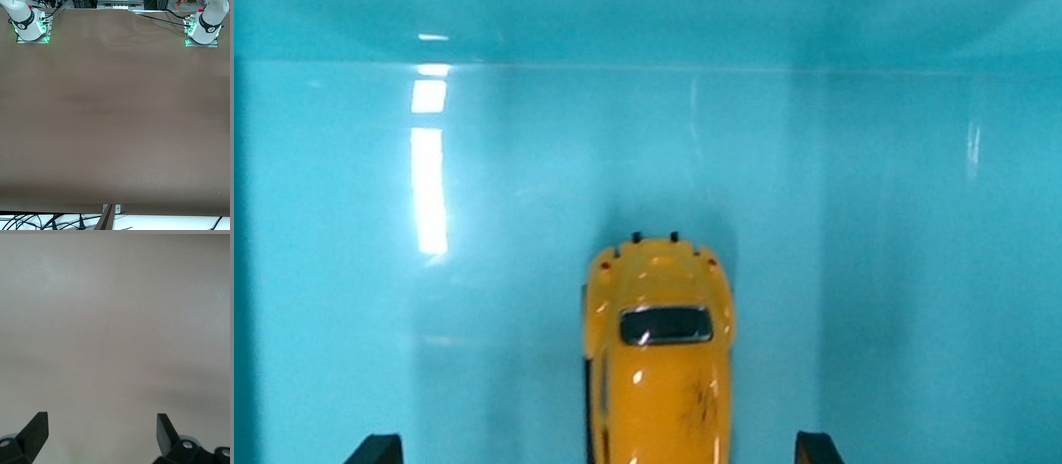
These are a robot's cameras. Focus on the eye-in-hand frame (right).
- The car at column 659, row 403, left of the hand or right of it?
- Pretty sure it's right.
